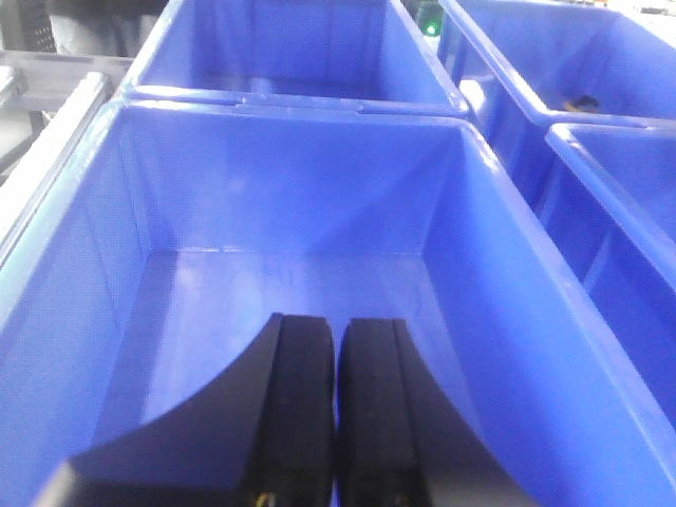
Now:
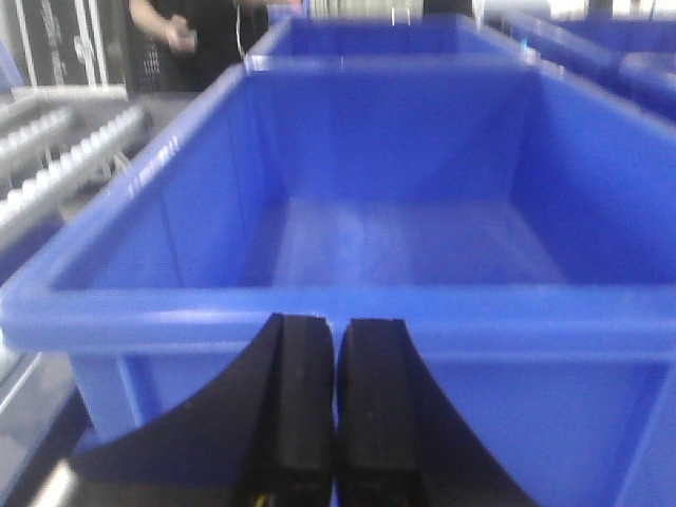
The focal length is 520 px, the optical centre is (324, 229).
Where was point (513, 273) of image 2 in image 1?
hidden
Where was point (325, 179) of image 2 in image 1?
[222, 225]
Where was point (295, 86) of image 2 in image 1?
[185, 126]
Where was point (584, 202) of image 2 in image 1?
[494, 317]
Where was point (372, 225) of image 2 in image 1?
[272, 288]
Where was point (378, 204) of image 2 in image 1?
[282, 253]
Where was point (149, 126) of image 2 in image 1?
[21, 88]
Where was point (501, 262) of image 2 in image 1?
hidden
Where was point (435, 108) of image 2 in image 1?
[349, 160]
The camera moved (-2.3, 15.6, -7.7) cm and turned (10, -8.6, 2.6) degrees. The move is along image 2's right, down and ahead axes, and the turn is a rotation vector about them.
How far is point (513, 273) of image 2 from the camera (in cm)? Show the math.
Match in image 1: hidden, so can't triangulate
Depth by eye ~ 49.9 cm
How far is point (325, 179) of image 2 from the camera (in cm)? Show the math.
Match in image 1: (222, 225)
Lens distortion: small
With the camera's turn undone = (222, 225) rotated by (-10, 8.6, -2.6) degrees = (303, 319)
Disparity in y = 319 - 179 = 140 px
Pixels from centre = 319 - 229 = 90 px
Depth = (focal length * move down - pixels from centre * move ahead) / disparity = (520 * 15.6 - 90 * (-7.7)) / 140 = (8112 - (-693)) / 140 = 8805 / 140 = 62.9 cm
